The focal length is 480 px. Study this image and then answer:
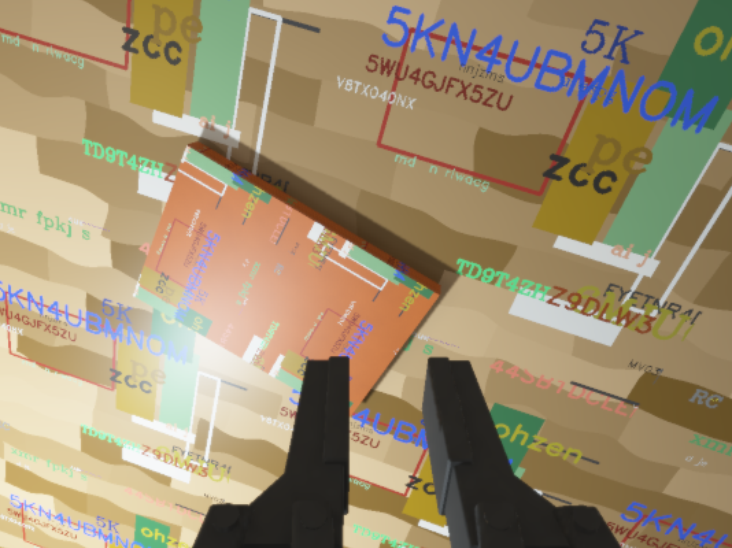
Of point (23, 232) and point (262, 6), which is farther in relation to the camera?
point (23, 232)

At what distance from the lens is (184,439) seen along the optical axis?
0.486 m

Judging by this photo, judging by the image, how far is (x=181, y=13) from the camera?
32.5 cm

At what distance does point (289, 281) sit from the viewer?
1.229 ft

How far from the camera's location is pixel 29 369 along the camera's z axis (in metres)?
0.486

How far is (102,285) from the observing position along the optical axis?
42.8cm

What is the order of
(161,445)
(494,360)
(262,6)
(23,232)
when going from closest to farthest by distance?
(262,6)
(494,360)
(23,232)
(161,445)

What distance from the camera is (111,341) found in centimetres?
45.2

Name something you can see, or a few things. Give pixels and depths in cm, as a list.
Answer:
- book [277, 277]: 37.5 cm

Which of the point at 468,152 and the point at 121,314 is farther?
the point at 121,314

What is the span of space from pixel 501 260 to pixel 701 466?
23.8 centimetres

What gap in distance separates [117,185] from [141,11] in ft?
0.430

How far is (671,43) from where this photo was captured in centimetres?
28.7

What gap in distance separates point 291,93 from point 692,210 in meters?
0.276

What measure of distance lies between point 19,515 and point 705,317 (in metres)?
0.766

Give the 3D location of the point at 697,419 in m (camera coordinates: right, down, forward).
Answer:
(0.252, 0.112, 0.379)

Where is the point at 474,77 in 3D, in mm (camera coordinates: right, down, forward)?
(69, -125, 311)

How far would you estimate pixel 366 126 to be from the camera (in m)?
0.334
